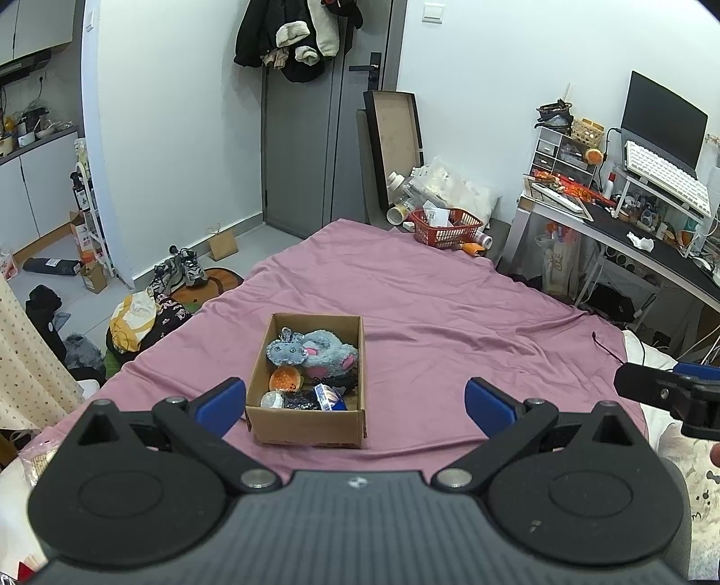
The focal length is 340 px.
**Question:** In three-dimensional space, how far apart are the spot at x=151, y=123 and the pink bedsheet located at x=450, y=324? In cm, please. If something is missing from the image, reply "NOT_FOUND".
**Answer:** ~136.6 cm

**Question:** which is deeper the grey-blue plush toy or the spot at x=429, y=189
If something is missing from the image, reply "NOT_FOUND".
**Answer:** The spot at x=429, y=189

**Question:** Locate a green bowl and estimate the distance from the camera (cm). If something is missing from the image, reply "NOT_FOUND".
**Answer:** NOT_FOUND

